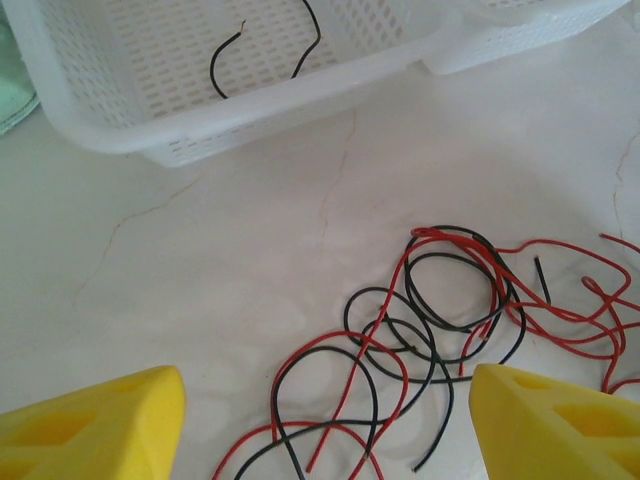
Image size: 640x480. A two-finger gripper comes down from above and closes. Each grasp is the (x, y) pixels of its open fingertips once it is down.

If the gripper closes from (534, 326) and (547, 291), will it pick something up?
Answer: Yes

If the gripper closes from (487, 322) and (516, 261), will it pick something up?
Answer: Yes

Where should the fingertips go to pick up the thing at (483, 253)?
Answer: [[531, 327], [546, 288]]

